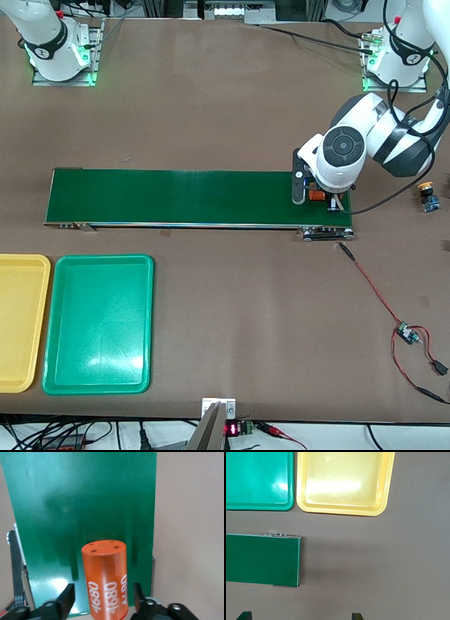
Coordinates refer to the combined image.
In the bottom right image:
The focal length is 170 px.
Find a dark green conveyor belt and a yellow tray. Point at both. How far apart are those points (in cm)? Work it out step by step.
Dark green conveyor belt: at (235, 557), depth ≈ 50.9 cm
Yellow tray: at (344, 480), depth ≈ 50.3 cm
Difference across the image ≈ 40.0 cm
Depth difference = 50.9 - 50.3 = 0.6 cm
Distance = sqrt(difference across the image^2 + depth difference^2) = sqrt(40.0^2 + 0.6^2) = 40.0 cm
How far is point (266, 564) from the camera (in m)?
0.511
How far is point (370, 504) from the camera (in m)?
0.516
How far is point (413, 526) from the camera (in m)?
0.527
